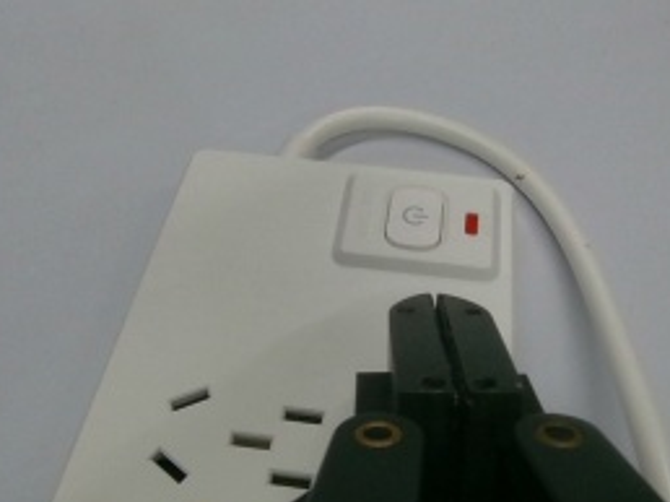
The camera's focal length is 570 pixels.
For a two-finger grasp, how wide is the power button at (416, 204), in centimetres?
Probably around 1.3 cm.

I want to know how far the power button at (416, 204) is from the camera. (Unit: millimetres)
I'd estimate 138 mm.

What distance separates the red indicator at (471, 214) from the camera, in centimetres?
Roughly 13.8 cm from the viewpoint.

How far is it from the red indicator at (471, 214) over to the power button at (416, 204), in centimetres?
1.4 cm or so.

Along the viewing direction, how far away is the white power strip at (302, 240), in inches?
It's about 5.3 in away.

